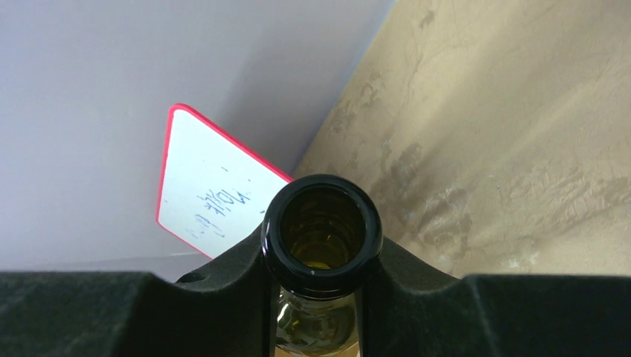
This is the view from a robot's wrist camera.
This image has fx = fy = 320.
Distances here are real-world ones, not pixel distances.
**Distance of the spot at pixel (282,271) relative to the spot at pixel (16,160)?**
56.7 cm

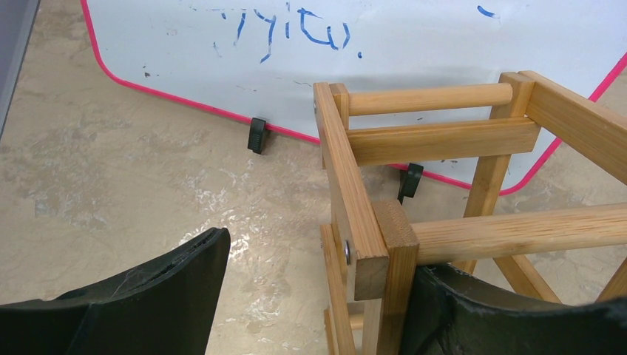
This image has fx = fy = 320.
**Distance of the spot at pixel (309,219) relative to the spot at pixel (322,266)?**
4.8 cm

